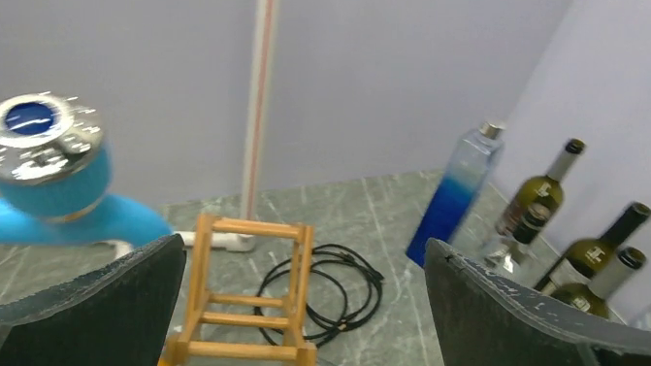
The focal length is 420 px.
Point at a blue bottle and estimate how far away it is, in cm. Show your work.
Location: (479, 149)
Edge pixels: (439, 185), (472, 201)
Apparent size = sqrt((472 - 439)**2 + (201 - 185)**2) = 37 px
Physical size ~ 5.7 cm
Depth = focal length * physical size / apparent size = 420 * 5.7 / 37 = 64.7 cm
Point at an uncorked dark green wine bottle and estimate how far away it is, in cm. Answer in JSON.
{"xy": [585, 257], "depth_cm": 60.5}
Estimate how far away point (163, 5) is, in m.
0.58
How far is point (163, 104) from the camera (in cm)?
67.8
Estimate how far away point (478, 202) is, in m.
0.98
